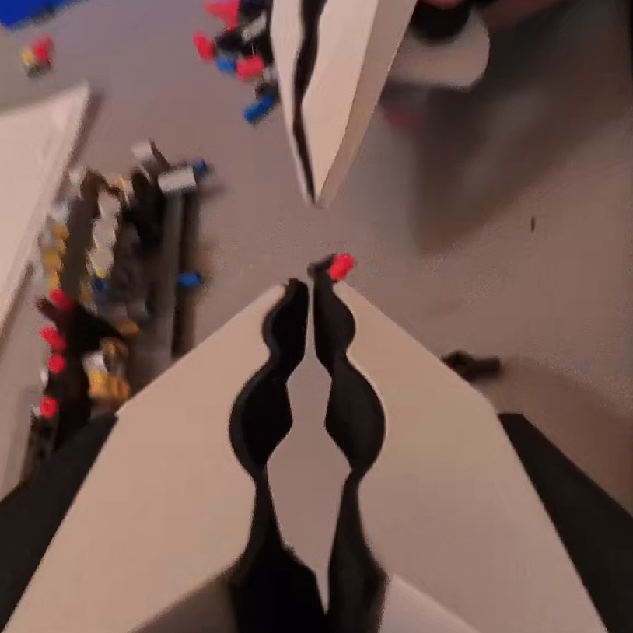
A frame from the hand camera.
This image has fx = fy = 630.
What's nearer the camera in this picture, pixel (334, 246) or pixel (619, 363)?
pixel (619, 363)

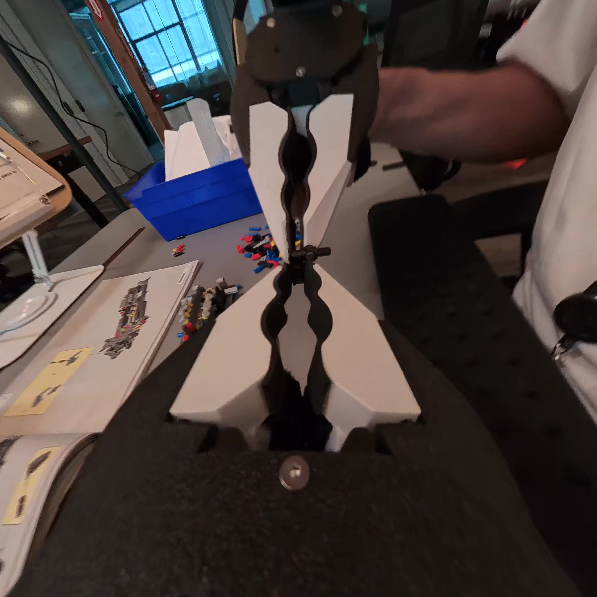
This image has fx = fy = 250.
What's nearer the camera in this picture, pixel (208, 330) or pixel (492, 585)?
pixel (492, 585)

